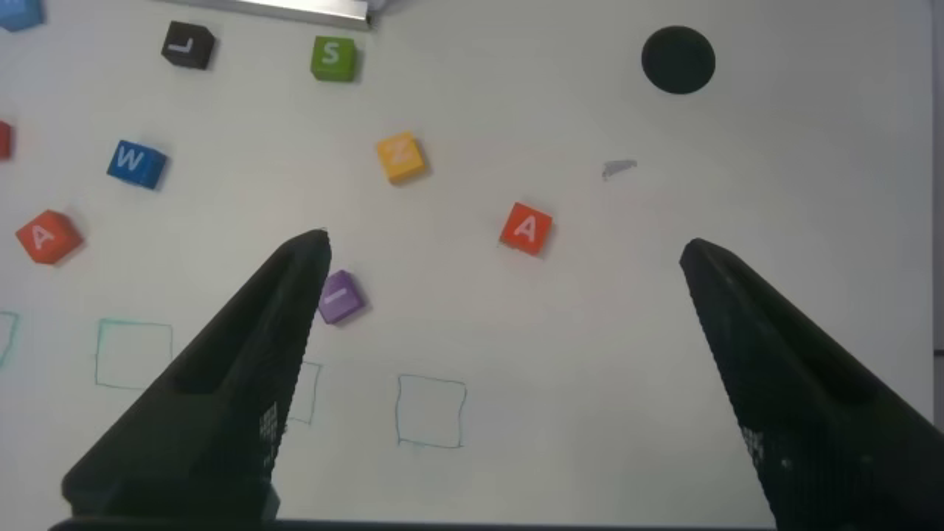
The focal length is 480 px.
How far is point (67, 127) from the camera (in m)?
0.384
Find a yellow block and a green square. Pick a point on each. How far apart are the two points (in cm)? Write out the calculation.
Yellow block: at (398, 149), depth ≈ 36.1 cm
Green square: at (335, 50), depth ≈ 37.1 cm
Gap in the image plane ≈ 9.5 cm
Depth gap = 37.1 − 36.1 = 1.0 cm
Total distance = √(gap in the image plane² + depth gap²) = √(9.5² + 1.0²) = 9.6 cm
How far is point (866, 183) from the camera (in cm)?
36.9
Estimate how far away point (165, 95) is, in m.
0.387
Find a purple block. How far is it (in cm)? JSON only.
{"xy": [342, 301], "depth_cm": 34.7}
